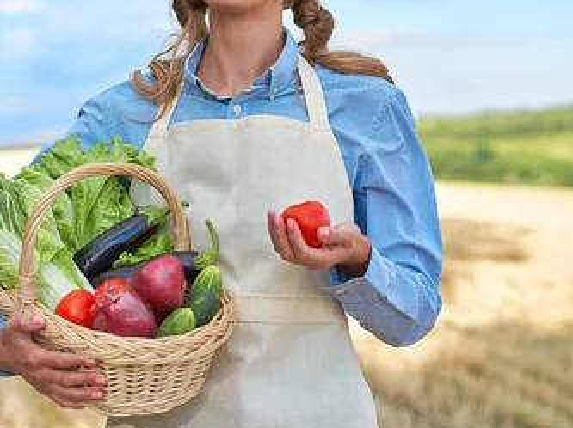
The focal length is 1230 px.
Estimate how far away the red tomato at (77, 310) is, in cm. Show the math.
Edges: (55, 308), (93, 308)
Real span ≈ 8.4 cm
Apparent span = 93 - 55 = 38 px
Distance from the camera = focal length · real span / apparent span = 1230 · 8.4 / 38 = 271.9 cm
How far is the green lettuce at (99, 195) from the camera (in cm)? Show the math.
Edges: (56, 223), (151, 159)
Real span ≈ 28.6 cm
Apparent span = √((151 - 56)² + (223 - 159)²) = 115 px
Distance from the camera = focal length · real span / apparent span = 1230 · 28.6 / 115 = 305.9 cm
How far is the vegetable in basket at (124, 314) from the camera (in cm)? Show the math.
Edges: (92, 320), (156, 320)
Real span ≈ 13.7 cm
Apparent span = 156 - 92 = 64 px
Distance from the camera = focal length · real span / apparent span = 1230 · 13.7 / 64 = 263.3 cm
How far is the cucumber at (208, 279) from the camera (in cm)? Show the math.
Edges: (191, 285), (222, 285)
Real span ≈ 6.9 cm
Apparent span = 222 - 191 = 31 px
Distance from the camera = focal length · real span / apparent span = 1230 · 6.9 / 31 = 273.8 cm
